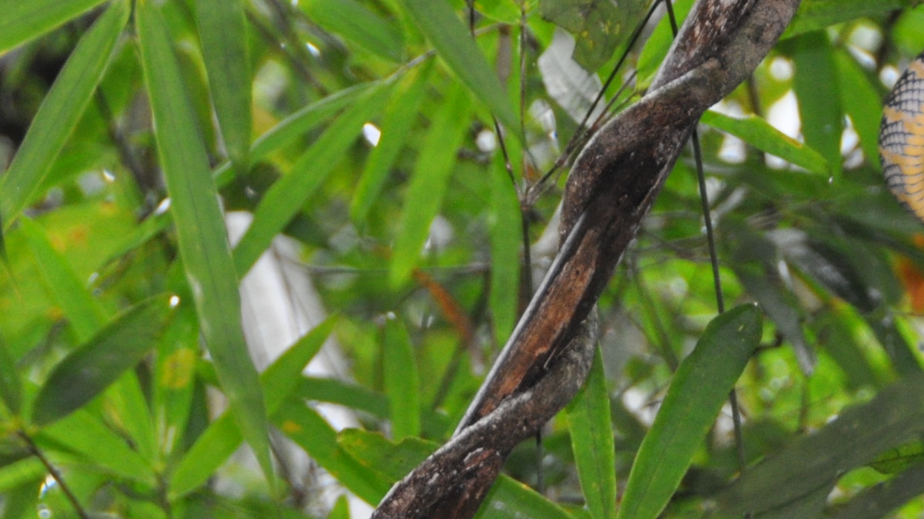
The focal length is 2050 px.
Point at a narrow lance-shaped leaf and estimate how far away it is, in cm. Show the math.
Pixel: (198, 226)
Edges: (146, 7), (264, 460)
Apparent size = sqrt((264 - 146)**2 + (460 - 7)**2) = 468 px
True size ~ 16.7 cm
Distance = focal length * true size / apparent size = 2050 * 16.7 / 468 = 73.2 cm
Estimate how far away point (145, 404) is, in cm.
105.2
